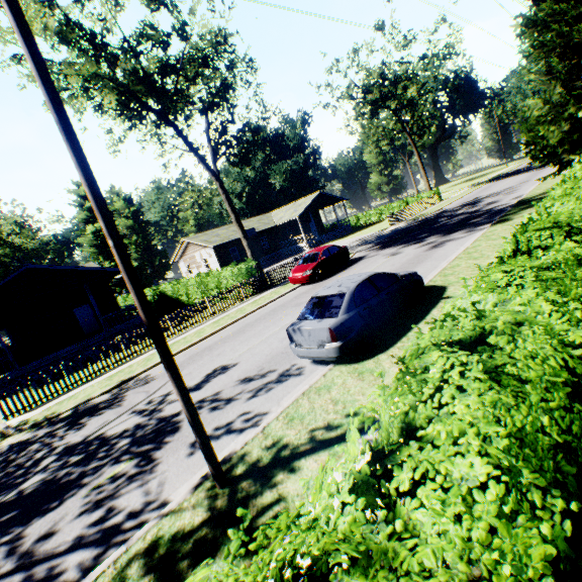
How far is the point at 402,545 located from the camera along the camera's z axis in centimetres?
159

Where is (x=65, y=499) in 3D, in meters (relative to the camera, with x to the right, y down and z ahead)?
(-4.43, 4.08, 6.60)

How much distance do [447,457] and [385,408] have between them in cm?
67

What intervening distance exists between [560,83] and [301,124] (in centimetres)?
4746

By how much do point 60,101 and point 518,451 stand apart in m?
5.87

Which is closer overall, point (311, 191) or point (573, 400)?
point (573, 400)

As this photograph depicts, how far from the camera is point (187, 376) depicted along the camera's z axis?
11.0 m

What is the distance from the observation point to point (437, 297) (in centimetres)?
960

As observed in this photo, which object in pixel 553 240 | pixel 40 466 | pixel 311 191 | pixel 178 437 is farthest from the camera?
pixel 311 191

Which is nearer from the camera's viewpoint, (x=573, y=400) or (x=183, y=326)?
(x=573, y=400)

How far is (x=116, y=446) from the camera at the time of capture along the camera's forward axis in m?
8.00

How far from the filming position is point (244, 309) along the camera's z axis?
18.1m

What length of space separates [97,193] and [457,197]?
142 feet

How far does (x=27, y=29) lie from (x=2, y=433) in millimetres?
13521

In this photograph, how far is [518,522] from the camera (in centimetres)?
147

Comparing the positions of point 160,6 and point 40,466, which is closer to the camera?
point 40,466

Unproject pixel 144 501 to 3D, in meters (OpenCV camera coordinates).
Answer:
(-2.48, 3.57, 5.70)

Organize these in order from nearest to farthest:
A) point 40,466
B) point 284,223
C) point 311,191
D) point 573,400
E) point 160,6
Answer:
point 573,400, point 40,466, point 160,6, point 284,223, point 311,191

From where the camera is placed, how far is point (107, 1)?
16.1 metres

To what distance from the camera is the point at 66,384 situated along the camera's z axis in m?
14.6

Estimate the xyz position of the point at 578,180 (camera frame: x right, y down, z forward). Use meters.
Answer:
(8.34, -3.23, 9.10)

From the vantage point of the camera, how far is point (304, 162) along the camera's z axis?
186 feet

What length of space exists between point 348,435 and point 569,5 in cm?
2272
